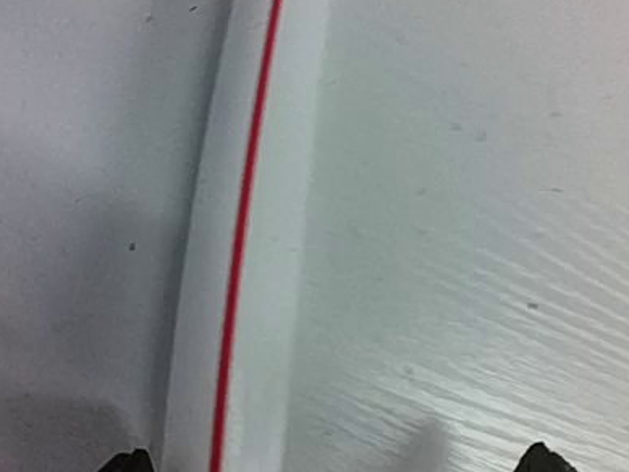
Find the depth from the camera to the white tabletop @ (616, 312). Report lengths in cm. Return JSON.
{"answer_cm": 13.9}
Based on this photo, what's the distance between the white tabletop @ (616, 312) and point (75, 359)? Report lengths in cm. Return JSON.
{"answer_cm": 14.6}
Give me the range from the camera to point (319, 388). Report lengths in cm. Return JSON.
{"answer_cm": 13.1}
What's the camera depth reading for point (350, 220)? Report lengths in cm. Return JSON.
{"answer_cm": 14.1}
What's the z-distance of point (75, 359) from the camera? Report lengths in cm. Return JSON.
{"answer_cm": 12.9}
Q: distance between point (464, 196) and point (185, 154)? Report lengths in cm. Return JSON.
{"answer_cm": 7.6}
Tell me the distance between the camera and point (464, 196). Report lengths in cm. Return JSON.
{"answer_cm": 14.5}
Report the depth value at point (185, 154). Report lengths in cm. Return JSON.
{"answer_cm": 14.3}
